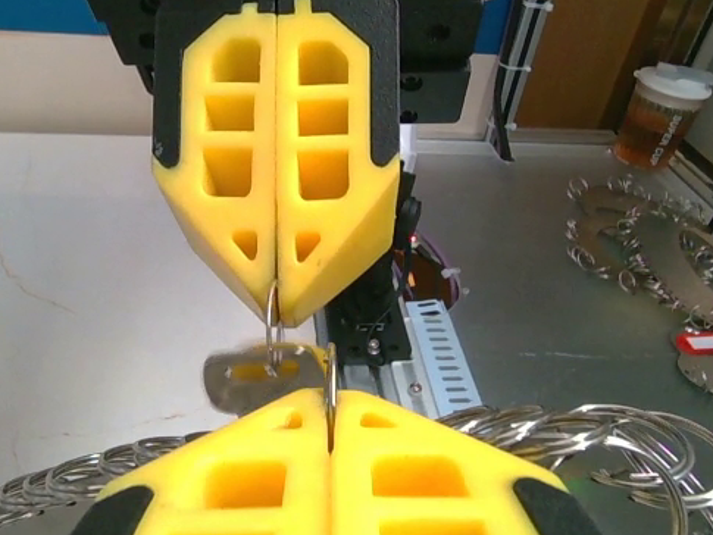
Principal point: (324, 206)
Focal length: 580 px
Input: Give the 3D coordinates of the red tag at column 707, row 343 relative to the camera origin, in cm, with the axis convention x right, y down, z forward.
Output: (36.4, 13.0, 54.3)
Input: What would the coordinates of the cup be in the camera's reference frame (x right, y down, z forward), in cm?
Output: (45.2, -14.7, 74.7)
